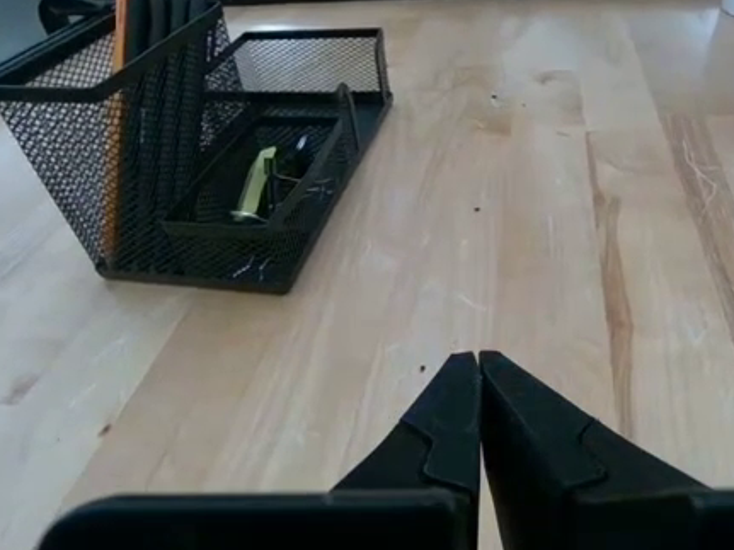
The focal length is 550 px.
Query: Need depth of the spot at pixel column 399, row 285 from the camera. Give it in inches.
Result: The depth is 9.8 inches.
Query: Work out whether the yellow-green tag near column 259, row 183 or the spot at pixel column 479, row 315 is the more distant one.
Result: The yellow-green tag near column 259, row 183, by depth.
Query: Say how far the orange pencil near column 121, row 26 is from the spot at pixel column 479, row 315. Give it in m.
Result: Somewhere around 0.217 metres.
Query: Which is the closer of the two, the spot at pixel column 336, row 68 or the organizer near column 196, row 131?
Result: The organizer near column 196, row 131 is closest.
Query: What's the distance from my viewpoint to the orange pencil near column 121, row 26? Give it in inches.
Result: 10.7 inches or so.
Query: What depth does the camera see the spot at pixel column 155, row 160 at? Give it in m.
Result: Somewhere near 0.254 metres.
